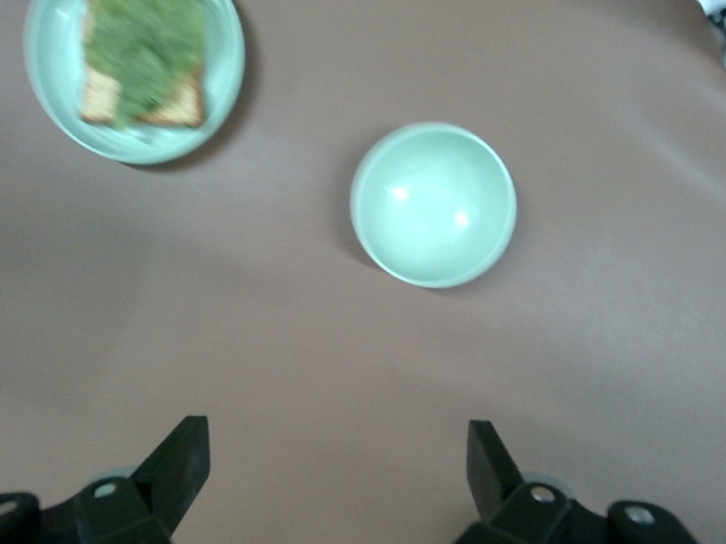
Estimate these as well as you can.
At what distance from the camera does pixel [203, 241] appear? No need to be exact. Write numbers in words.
Four hundred thirty-seven millimetres
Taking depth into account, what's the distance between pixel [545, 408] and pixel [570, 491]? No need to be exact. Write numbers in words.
Ninety-one millimetres
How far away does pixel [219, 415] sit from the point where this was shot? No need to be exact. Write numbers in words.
Four hundred fifty millimetres
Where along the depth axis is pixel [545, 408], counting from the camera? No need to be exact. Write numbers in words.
Four hundred thirty-five millimetres
